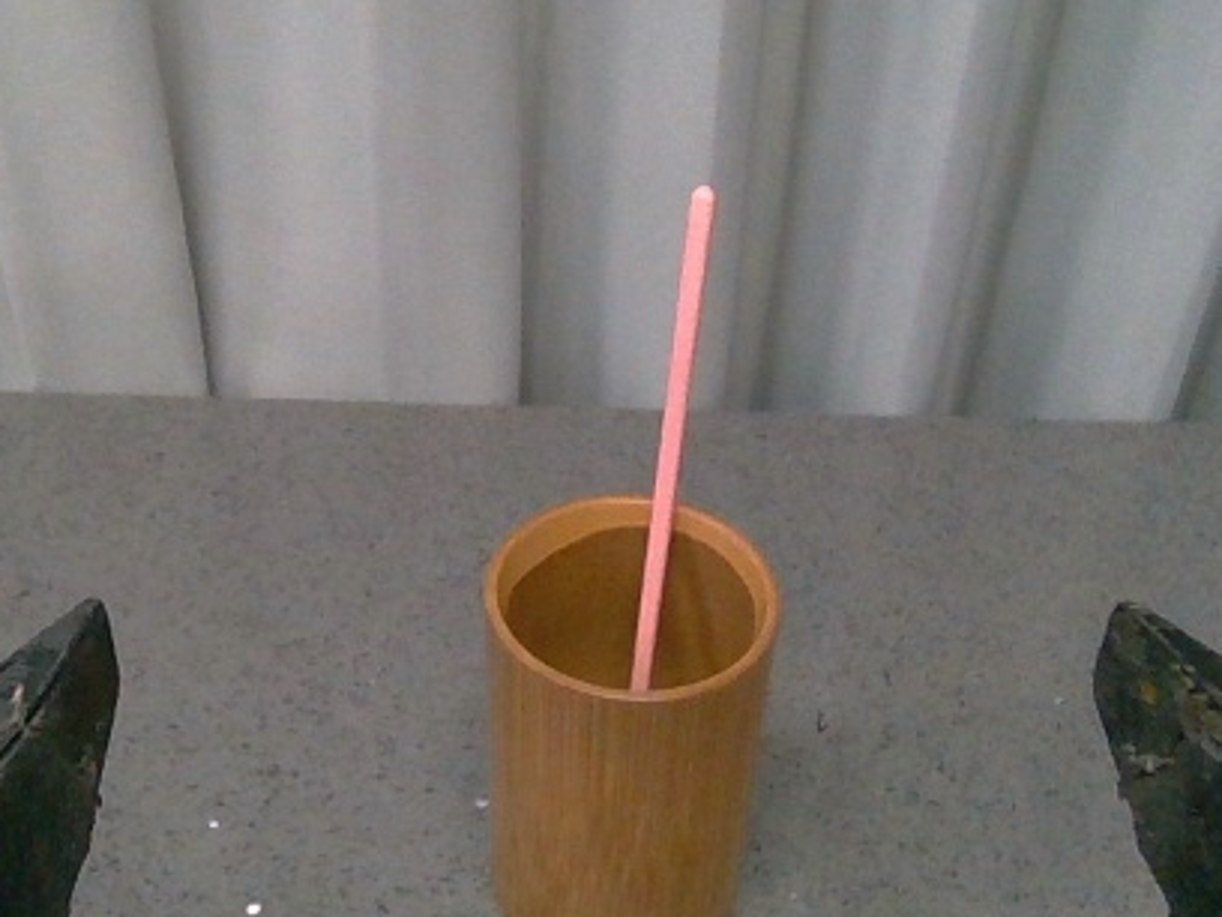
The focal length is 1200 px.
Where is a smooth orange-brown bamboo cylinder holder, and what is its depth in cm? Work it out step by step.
Pixel: (621, 792)
Endpoints: (492, 743), (759, 743)
Apparent span = 759 - 492 = 267 px
Physical span: about 7.3 cm
Distance = focal length * physical span / apparent span = 1200 * 7.3 / 267 = 32.8 cm
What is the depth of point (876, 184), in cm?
60.3
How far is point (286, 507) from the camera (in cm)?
56.8
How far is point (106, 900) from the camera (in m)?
0.392
